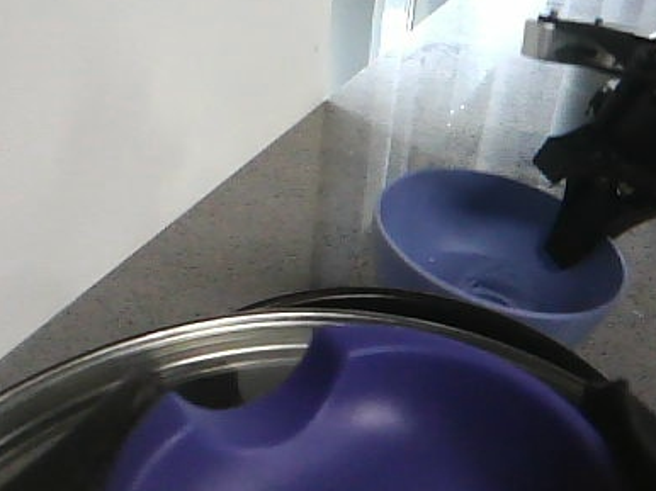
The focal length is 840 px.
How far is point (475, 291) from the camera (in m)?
0.518
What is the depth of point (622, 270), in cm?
49.7
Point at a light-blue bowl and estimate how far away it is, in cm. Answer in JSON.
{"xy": [463, 233], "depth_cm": 54.2}
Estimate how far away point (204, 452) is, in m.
0.094
